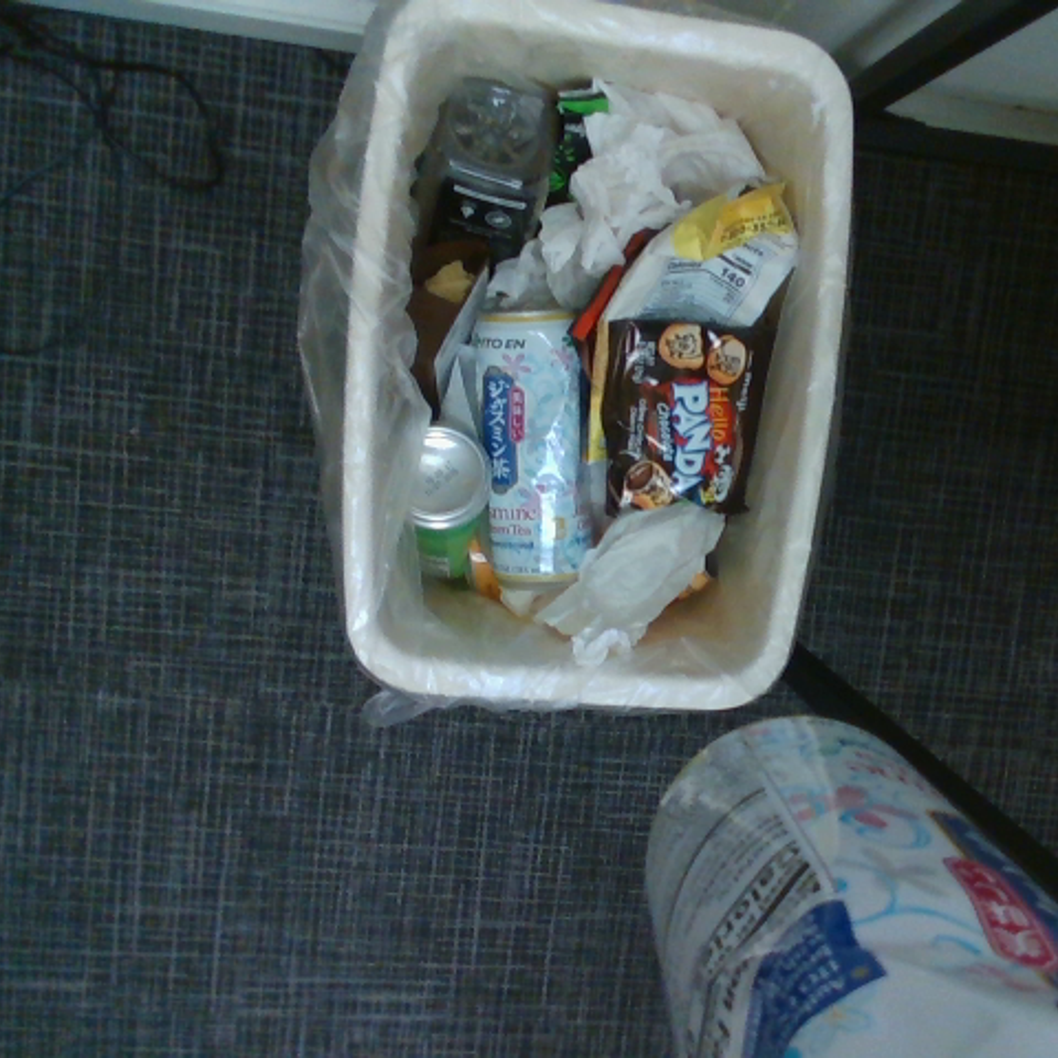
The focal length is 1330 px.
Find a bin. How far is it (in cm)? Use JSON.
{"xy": [441, 649], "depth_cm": 63.5}
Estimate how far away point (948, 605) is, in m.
1.085
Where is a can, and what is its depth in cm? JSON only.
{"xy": [530, 364], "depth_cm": 67.1}
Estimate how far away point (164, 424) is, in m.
0.970
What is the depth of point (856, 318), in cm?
103.3
